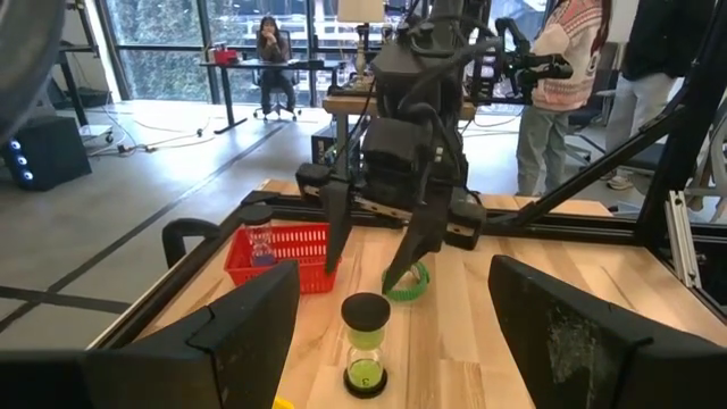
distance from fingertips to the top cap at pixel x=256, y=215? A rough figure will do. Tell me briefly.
roughly 44 cm
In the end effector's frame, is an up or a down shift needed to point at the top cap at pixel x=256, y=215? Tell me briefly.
The gripper should go down.
